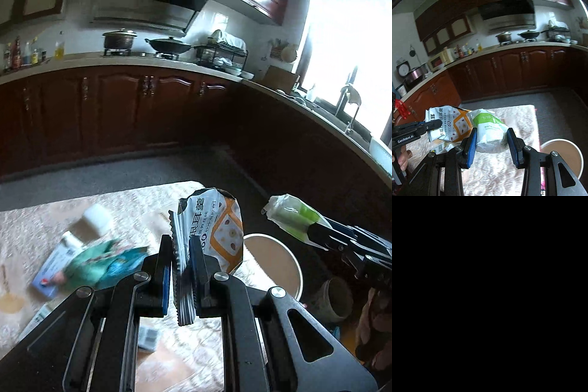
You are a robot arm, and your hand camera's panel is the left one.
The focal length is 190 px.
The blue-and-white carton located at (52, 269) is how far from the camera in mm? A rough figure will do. I'd say 227 mm.
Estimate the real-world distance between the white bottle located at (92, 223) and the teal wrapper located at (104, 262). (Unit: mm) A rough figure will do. I get 99 mm.
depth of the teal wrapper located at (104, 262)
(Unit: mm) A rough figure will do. It's roughly 245 mm from the lens.
